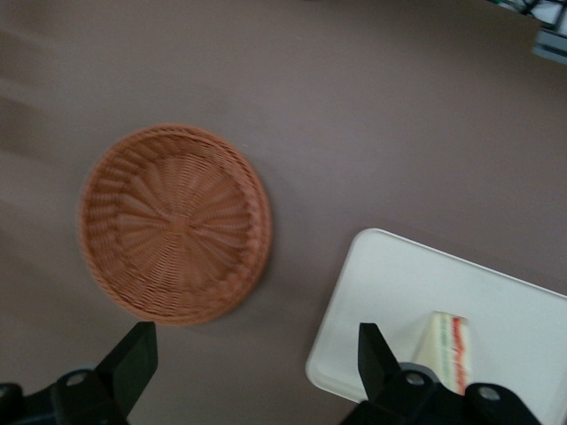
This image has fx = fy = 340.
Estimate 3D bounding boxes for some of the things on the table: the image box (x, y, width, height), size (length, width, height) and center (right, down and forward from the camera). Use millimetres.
brown wicker basket: [80, 125, 192, 200]; [283, 280, 57]; [-158, 20, 523] mm

